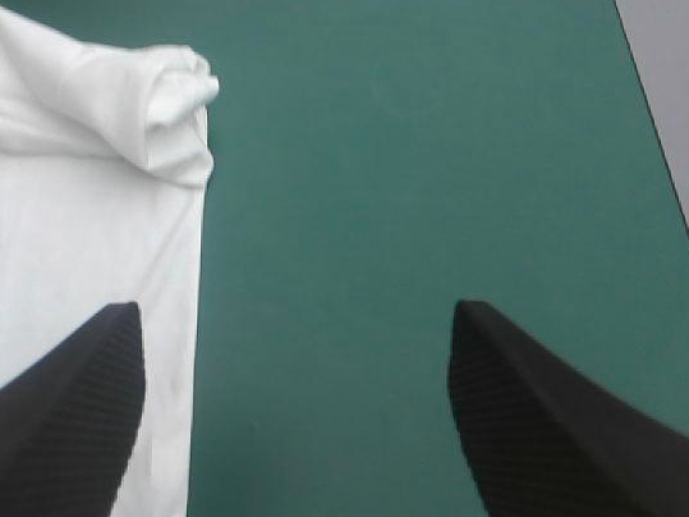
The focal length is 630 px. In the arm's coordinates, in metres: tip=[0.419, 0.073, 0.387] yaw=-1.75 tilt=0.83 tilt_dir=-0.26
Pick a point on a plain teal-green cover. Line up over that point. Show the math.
Plain teal-green cover: pixel (433, 138)
Spot straight below the gripper: (238, 449)
Offset right in the picture ≈ 0.142 m
Offset up in the picture ≈ 0.231 m
Picture right, in the arm's axes = (cos(yaw), sin(yaw)) = (cos(-1.75), sin(-1.75)) = (-0.178, -0.984)
Picture up, in the arm's axes = (-sin(yaw), cos(yaw)) = (0.984, -0.178)
Move = offset right · picture right + offset up · picture up = 0.142 · (-0.178, -0.984) + 0.231 · (0.984, -0.178) = (0.202, -0.181) m
New position = tip + move = (0.419, 0.073) + (0.202, -0.181) = (0.621, -0.108) m
Distance to move = √(0.202² + (-0.181)²) = 0.271 m
Lined up already (within 0.02 m)? 0.271 ≥ 0.02, so no
